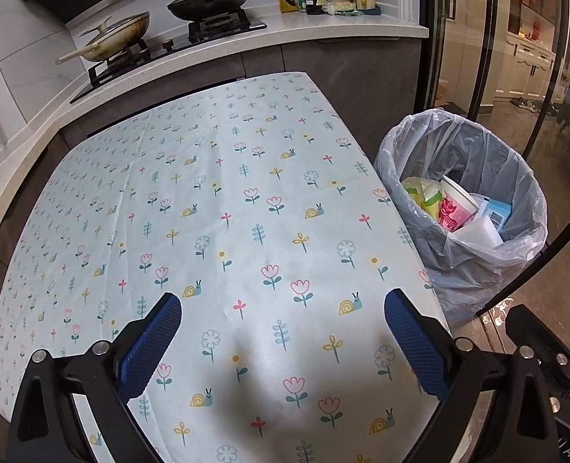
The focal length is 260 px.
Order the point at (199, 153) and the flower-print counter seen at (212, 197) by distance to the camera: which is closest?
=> The flower-print counter seen at (212, 197).
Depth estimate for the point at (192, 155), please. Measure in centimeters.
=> 34.0 cm.
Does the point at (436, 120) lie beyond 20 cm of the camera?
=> Yes.
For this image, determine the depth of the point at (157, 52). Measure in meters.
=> 0.676 m.
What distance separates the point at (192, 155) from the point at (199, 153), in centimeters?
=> 1.1 cm.
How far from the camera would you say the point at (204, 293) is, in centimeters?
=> 21.5 cm.
